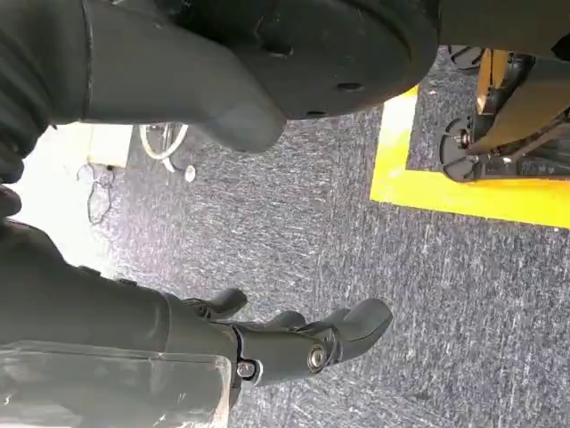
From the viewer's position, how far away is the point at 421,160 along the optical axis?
62.3cm

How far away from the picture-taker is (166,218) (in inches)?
48.67

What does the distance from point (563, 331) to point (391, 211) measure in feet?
0.952

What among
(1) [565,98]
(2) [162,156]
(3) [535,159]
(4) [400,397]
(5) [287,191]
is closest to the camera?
(1) [565,98]

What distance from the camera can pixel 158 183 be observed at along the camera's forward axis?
4.248 feet

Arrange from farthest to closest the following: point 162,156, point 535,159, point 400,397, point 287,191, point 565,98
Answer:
point 162,156, point 287,191, point 400,397, point 535,159, point 565,98

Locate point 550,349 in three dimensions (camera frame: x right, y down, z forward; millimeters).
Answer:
(338, 172, 483)

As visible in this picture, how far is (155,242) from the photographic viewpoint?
1290 mm

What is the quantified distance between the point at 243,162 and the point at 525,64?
0.769 m

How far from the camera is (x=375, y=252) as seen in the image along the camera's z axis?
26.69 inches

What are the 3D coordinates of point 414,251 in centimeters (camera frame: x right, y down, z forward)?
(21.1, 6.0, 62.5)

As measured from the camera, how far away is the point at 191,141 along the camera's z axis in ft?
3.776

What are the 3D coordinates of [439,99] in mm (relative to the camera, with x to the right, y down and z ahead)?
(244, -181, 607)

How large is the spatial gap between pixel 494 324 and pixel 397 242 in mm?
187

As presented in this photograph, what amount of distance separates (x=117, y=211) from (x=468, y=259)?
1.364 m

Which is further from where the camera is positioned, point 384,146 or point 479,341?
point 384,146

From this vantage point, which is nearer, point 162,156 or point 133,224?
point 162,156

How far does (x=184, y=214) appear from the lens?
1.157 metres

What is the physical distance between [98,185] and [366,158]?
4.629 feet

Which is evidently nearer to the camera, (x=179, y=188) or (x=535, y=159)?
(x=535, y=159)

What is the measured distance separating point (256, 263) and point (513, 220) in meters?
0.548

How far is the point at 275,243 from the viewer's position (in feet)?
2.833

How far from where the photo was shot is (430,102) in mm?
618
